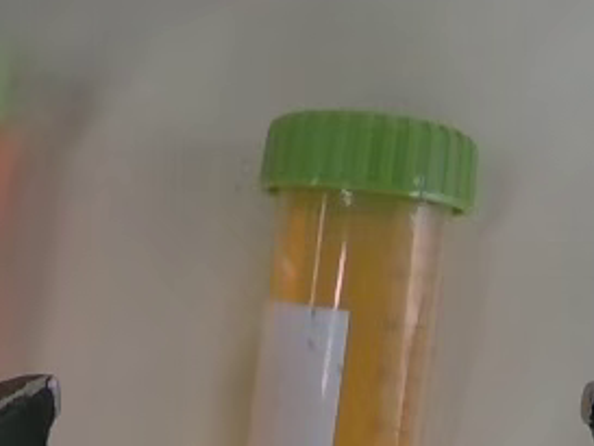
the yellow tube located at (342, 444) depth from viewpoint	138 mm.
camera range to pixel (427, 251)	147 mm.
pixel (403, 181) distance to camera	140 mm.
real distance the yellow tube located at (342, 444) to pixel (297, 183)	43 mm.
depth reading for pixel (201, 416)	156 mm.
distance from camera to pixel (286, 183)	143 mm.
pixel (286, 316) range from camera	141 mm.
